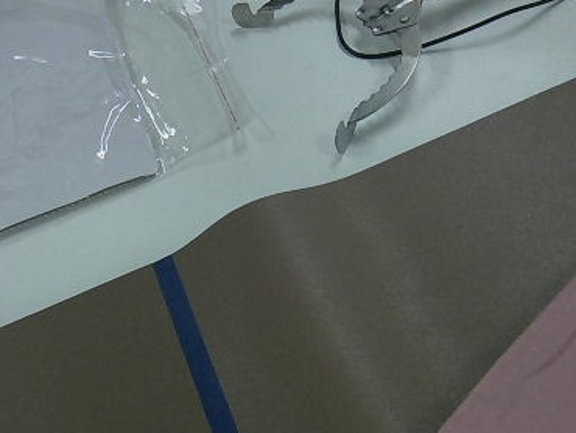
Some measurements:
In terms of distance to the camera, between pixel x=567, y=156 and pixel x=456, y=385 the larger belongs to pixel x=567, y=156.
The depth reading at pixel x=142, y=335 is 31.4 cm.
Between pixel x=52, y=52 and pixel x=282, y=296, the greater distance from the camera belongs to pixel x=52, y=52.
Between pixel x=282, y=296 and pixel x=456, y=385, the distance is 8.2 cm.
